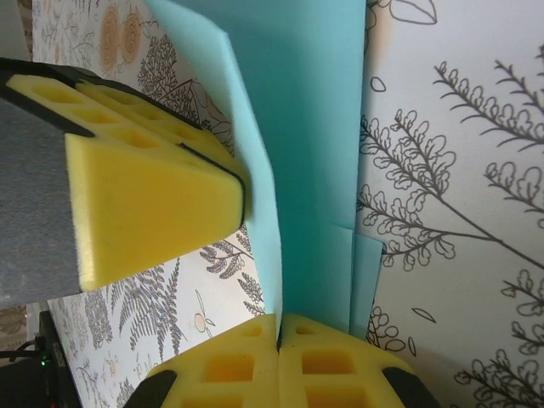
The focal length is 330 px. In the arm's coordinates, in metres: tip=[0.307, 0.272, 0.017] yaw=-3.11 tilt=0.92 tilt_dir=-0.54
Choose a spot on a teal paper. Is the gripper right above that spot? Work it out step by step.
Teal paper: at (367, 257)
Spot straight below the gripper: (289, 326)
Offset right in the picture ≈ 0.026 m
Offset up in the picture ≈ 0.022 m
Picture right, in the arm's axes = (cos(yaw), sin(yaw)) = (cos(-3.11), sin(-3.11)) = (-1.000, -0.032)
Picture up, in the arm's axes = (-sin(yaw), cos(yaw)) = (0.032, -1.000)
Move = offset right · picture right + offset up · picture up = 0.026 · (-1.000, -0.032) + 0.022 · (0.032, -1.000) = (-0.025, -0.023) m
New position = tip + move = (0.307, 0.272) + (-0.025, -0.023) = (0.282, 0.249) m
Length of the move = √((-0.025)² + (-0.023)²) = 0.034 m
Lined up (within 0.02 m)? 0.034 ≥ 0.02, so no
